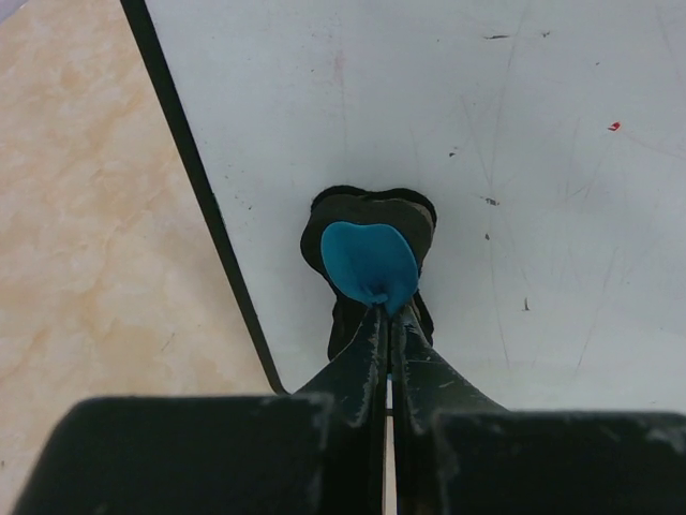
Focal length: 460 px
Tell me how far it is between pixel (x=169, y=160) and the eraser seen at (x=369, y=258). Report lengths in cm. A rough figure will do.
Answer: Somewhere around 23 cm.
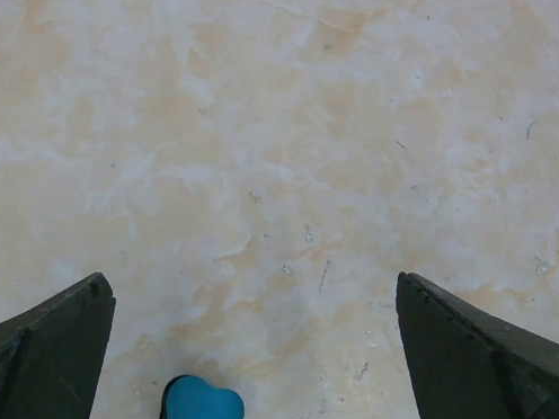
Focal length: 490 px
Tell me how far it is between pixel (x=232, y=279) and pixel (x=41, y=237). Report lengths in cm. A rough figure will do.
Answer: Somewhere around 10 cm.
